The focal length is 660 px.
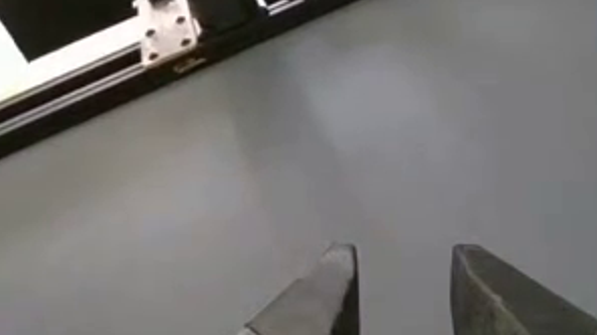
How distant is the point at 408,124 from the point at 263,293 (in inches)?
5.67

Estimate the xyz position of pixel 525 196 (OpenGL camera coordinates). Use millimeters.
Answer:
(117, -15, -329)

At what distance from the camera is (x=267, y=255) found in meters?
0.364

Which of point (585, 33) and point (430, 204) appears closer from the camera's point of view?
point (430, 204)

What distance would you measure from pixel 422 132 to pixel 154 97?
257 millimetres

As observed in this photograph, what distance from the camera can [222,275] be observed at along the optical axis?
1.199ft

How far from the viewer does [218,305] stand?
349mm

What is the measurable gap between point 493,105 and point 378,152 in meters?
0.076

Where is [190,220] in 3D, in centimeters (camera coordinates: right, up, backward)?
(-6.6, -3.3, -41.3)

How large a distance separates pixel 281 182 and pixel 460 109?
121 millimetres

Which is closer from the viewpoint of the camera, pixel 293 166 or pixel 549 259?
pixel 549 259

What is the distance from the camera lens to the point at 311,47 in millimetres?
532

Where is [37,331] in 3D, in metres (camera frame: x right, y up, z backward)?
(-0.148, -0.094, -0.384)

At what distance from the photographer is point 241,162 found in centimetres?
44.2

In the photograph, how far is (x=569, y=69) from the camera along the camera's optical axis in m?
0.396

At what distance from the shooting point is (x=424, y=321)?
29.4 cm

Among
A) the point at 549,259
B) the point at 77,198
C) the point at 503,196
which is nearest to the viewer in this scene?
the point at 549,259

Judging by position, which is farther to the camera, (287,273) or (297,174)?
(297,174)

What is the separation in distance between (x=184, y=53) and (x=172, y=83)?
0.028m

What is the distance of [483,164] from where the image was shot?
0.358 m

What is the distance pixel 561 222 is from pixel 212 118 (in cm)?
27.8

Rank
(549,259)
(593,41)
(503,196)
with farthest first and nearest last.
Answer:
(593,41), (503,196), (549,259)

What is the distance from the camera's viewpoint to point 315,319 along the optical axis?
0.251 ft
